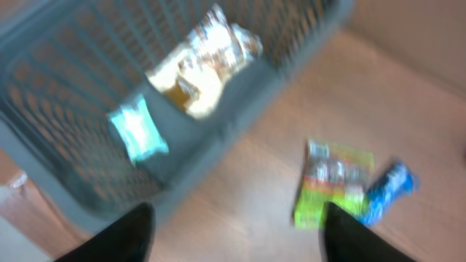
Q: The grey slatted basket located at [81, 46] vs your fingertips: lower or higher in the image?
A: In the image, the grey slatted basket located at [81, 46] appears higher than the fingertips.
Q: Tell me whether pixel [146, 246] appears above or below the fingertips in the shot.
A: Pixel [146, 246] appears below the fingertips in the shot.
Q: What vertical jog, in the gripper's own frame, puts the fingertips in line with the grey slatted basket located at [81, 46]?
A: The gripper should go 3.4 centimeters up.
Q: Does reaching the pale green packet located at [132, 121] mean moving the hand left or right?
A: Hmm, left.
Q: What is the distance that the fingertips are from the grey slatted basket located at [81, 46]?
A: I estimate 35.9 centimeters.
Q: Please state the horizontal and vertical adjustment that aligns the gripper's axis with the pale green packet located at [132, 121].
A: Go 21.0 centimeters left and 12.3 centimeters down.
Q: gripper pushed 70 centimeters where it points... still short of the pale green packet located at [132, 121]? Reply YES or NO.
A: NO
